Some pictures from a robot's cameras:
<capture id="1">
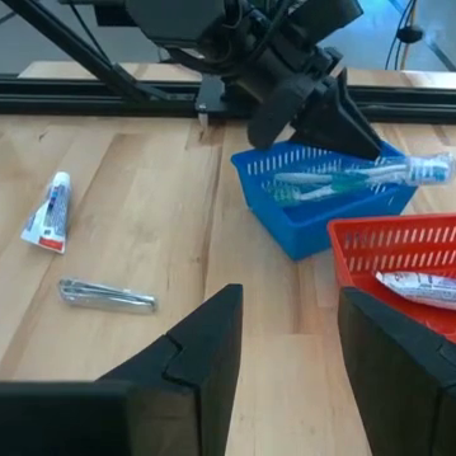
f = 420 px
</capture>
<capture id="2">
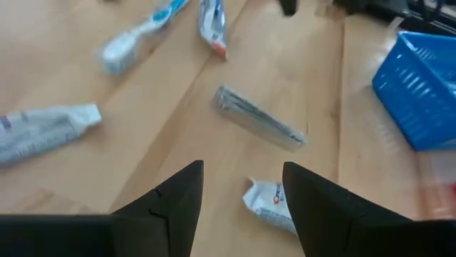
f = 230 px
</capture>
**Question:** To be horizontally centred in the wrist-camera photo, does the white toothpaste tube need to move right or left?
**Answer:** right

